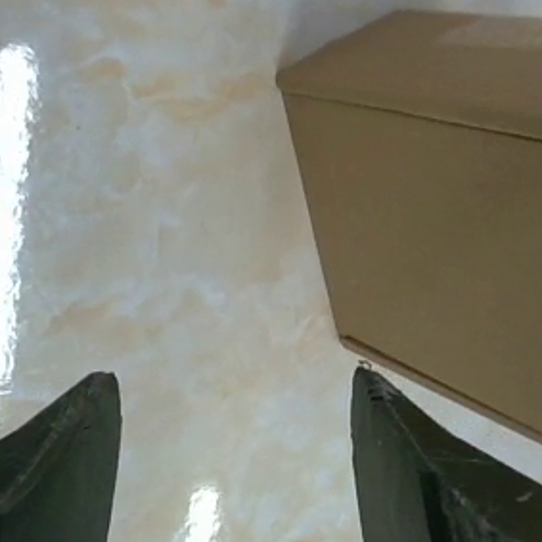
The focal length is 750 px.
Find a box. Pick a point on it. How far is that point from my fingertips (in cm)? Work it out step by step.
Where the fingertips would meet: pixel (233, 390), depth ≈ 14.9 cm
Box: pixel (495, 219), depth ≈ 19.6 cm
Forward = object depth - fingertip depth = 19.6 - 14.9 = 4.7 cm
Right of the fingertips ≈ 6.9 cm
Down from the fingertips ≈ -3.9 cm
Straight-line distance = √(forward² + right² + down²) = √(4.7² + 6.9² + (-3.9)²) = 9.2 cm
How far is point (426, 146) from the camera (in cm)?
20.1
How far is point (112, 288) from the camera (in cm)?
22.4
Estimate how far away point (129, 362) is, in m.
0.237
